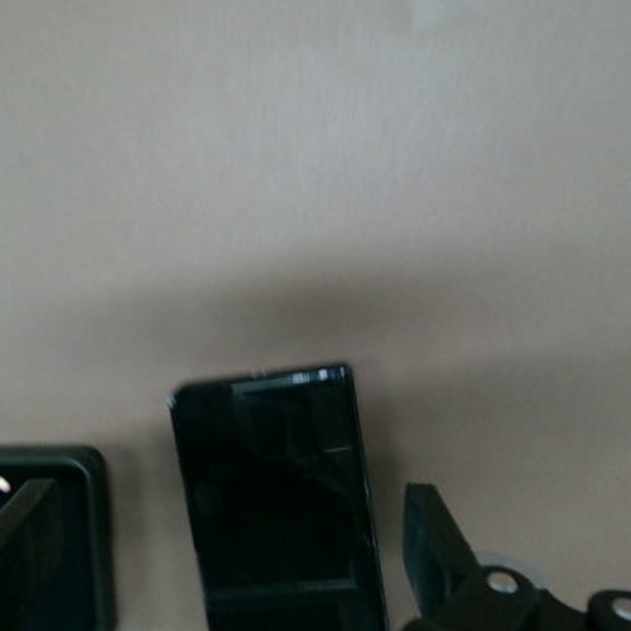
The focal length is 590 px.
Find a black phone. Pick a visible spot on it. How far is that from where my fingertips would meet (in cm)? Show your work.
Where the fingertips would meet: at (233, 496), depth ≈ 16.4 cm
Black phone: at (270, 443), depth ≈ 21.7 cm
Forward = object depth − fingertip depth = 21.7 − 16.4 = 5.3 cm
Right of the fingertips ≈ 1.1 cm
Down from the fingertips ≈ 0.0 cm
Straight-line distance = √(forward² + right² + down²) = √(5.3² + 1.1² + 0.0²) = 5.4 cm
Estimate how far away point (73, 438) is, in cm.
23.9
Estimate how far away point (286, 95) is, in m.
0.216
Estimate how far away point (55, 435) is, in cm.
23.9
